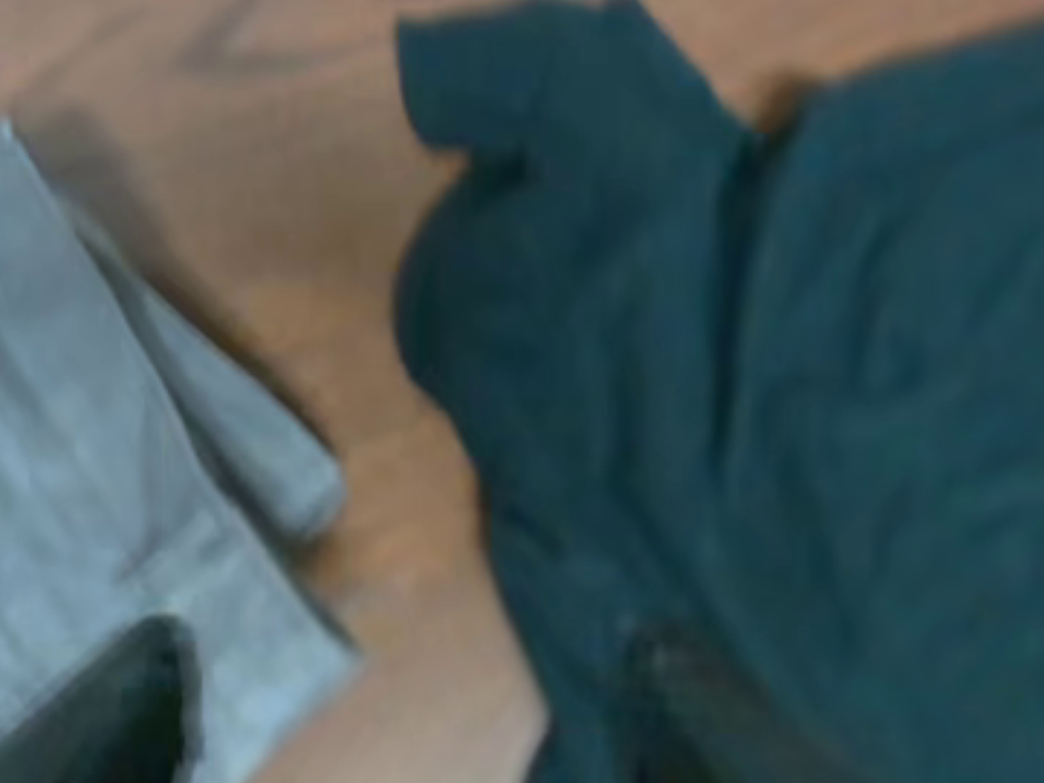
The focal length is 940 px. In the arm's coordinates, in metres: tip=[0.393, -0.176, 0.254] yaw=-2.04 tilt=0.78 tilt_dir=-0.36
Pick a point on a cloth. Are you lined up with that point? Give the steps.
Cloth: pixel (871, 368)
Where the gripper would land, going straight down: (472, 650)
Error right in the picture ~ 0.150 m
Error up in the picture ~ 0.102 m
Picture right, in the arm's axes = (cos(yaw), sin(yaw)) = (cos(-2.04), sin(-2.04)) = (-0.452, -0.892)
Picture up, in the arm's axes = (-sin(yaw), cos(yaw)) = (0.892, -0.452)
Move = error right * picture right + error up * picture up = 0.150 * (-0.452, -0.892) + 0.102 * (0.892, -0.452) = (0.023, -0.180) m
Goal = tip + move = (0.393, -0.176) + (0.023, -0.180) = (0.416, -0.356) m
Length of the move = sqrt(0.023**2 + (-0.180)**2) = 0.181 m
Lined up (within 0.02 m)? 0.181 >= 0.02, so no
